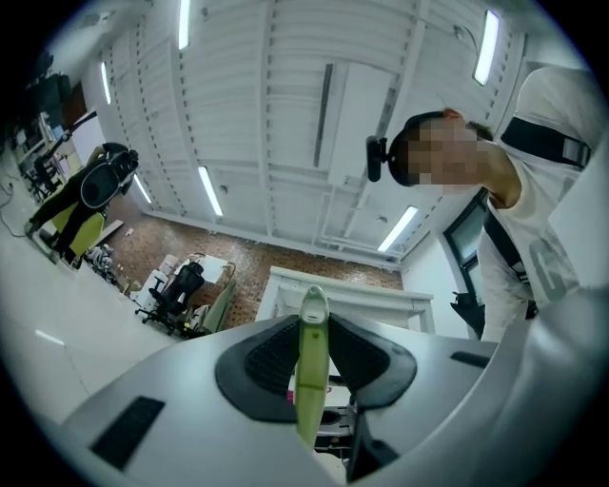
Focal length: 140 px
(1) Estimate the true distance between the point at 423,317 and the point at 190,163. Measure in metres. A rough figure will do. Digits only.
Solution: 4.0
(2) Estimate the true distance between the point at 417,229 and the point at 246,314. Measure in metres. A rough figure will do. Digits only.
Solution: 3.9
(3) Estimate the true distance between the point at 286,121 and the point at 218,220. Measure in metres. A rough figure will do. Digits only.
Solution: 3.2
(4) For the point at 286,121 and the point at 190,163, which is farther from the camera?
Solution: point at 190,163
(5) Is the point at 218,220 out past 3m from the camera? True or false?
Solution: True.
(6) As seen in the photo, which lies farther from the camera: the point at 417,229 or the point at 324,144?
Solution: point at 417,229
